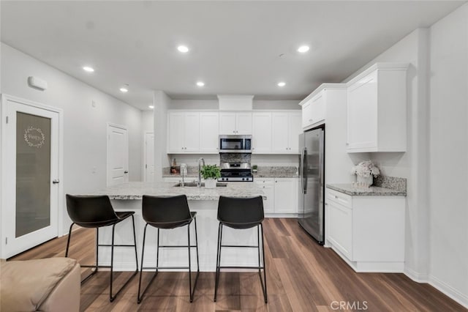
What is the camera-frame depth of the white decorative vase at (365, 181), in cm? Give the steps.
Edges: (356, 181), (373, 181)
Real span across the line of sight: about 22.3 cm
Apparent span = 373 - 356 = 17 px
Focal length: about 210 px
Distance from the camera = focal length * real span / apparent span = 210 * 22.3 / 17 = 275.5 cm
